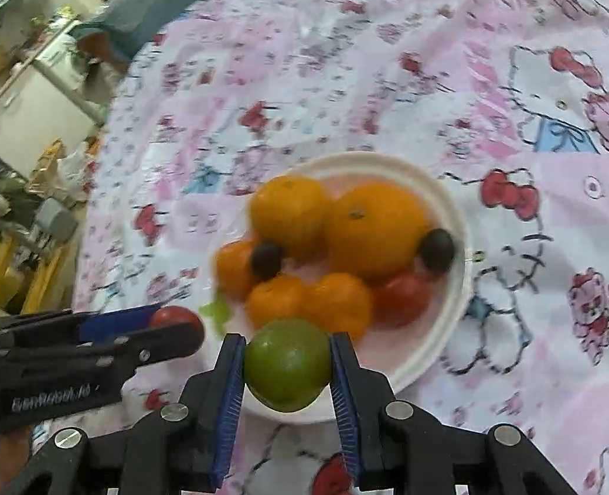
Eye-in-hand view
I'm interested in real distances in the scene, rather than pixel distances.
est. distance the spot at pixel [244, 168] to the spot at pixel [296, 292] ... 15.8 cm
depth of the spot at pixel [467, 122] ... 24.6 cm
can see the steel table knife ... no
the green lime depth estimate ... 10.5 cm
